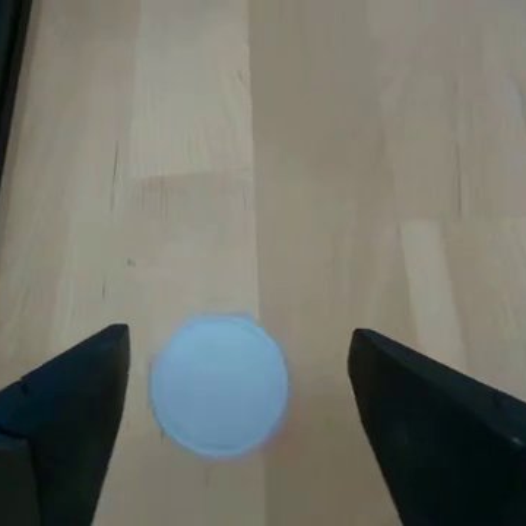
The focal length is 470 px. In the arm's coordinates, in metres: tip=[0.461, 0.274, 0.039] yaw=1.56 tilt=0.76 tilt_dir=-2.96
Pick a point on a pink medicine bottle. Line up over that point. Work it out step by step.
Pink medicine bottle: at (218, 386)
Where the gripper would land: (242, 350)
Error right in the image ≈ -0.003 m
Error up in the image ≈ -0.012 m
Image right, in the arm's axes = (cos(yaw), sin(yaw)) = (cos(1.56), sin(1.56)) = (0.011, 1.000)
Image up, in the arm's axes = (-sin(yaw), cos(yaw)) = (-1.000, 0.011)
Move = error right * image right + error up * image up = -0.003 * (0.011, 1.000) + (-0.012) * (-1.000, 0.011) = (0.012, -0.003) m
Target = tip + move = (0.461, 0.274) + (0.012, -0.003) = (0.473, 0.271) m
Length of the move = sqrt(0.012^2 + (-0.003)^2) = 0.012 m
Lined up before the move (within 0.02 m)? 0.012 < 0.02, so yes
